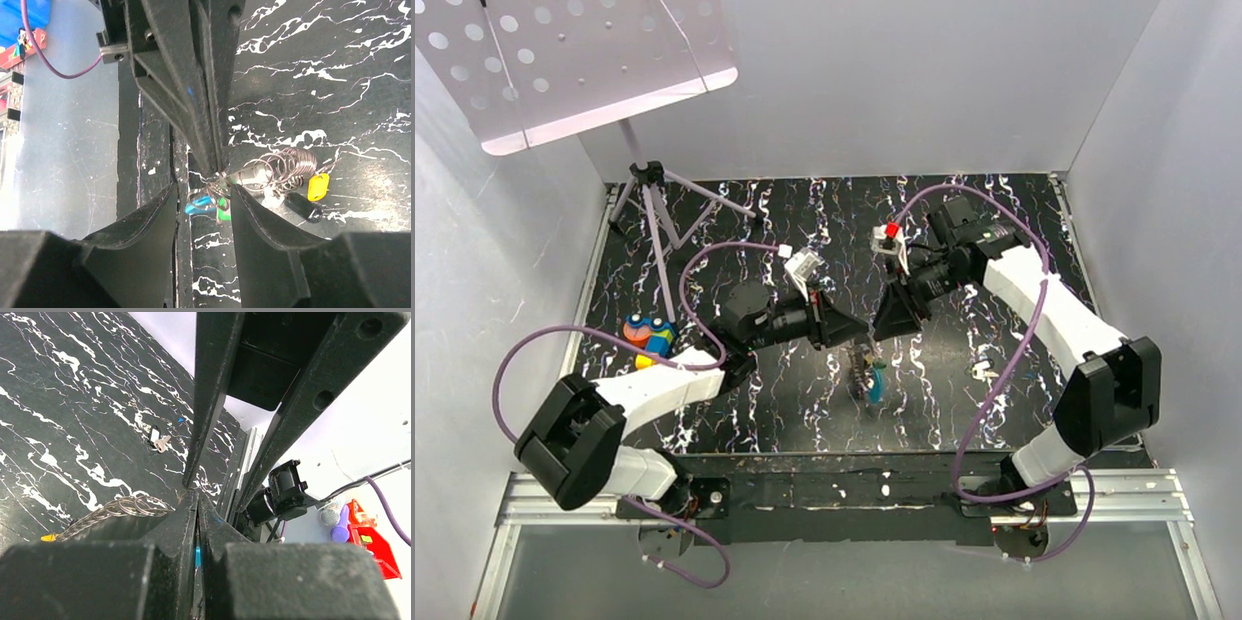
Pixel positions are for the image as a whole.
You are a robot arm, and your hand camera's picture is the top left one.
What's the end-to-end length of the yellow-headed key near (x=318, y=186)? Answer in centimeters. It's 3.2 cm long.
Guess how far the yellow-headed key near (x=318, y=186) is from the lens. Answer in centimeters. That's 29.2 cm.
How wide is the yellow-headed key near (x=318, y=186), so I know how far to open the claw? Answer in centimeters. I'd put it at 2.2 cm.
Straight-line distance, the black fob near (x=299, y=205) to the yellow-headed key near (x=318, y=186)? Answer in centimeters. The distance is about 3.7 cm.
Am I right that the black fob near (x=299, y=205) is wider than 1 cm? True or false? True
